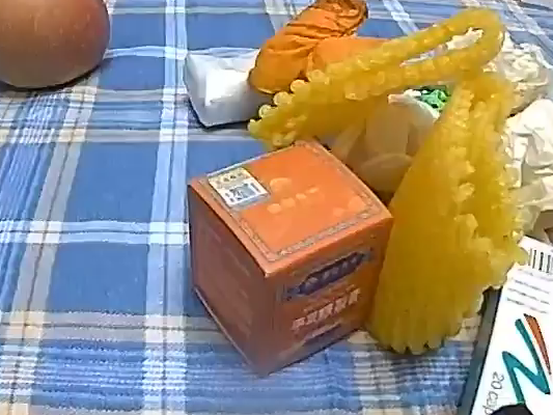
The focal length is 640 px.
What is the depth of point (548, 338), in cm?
17.4
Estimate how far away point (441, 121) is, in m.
0.17
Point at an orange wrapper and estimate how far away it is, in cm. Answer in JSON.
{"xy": [314, 36], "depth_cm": 25.9}
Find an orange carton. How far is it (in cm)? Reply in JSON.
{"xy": [285, 254], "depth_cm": 16.6}
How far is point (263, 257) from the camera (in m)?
0.17
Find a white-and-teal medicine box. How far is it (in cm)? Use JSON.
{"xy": [548, 368], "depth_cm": 16.7}
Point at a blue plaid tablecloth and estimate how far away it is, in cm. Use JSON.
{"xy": [60, 348], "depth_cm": 20.1}
